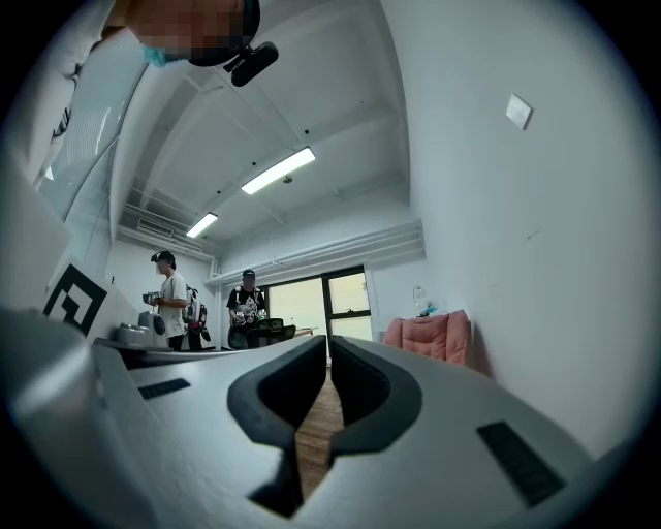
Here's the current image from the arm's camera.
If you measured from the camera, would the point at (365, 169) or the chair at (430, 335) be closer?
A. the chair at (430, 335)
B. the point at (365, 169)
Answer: A.
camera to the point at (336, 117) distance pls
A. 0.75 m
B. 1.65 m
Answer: B.
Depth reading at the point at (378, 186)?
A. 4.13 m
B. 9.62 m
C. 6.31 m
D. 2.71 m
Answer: D.
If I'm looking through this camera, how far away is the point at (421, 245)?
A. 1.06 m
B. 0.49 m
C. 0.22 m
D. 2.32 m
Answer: D.
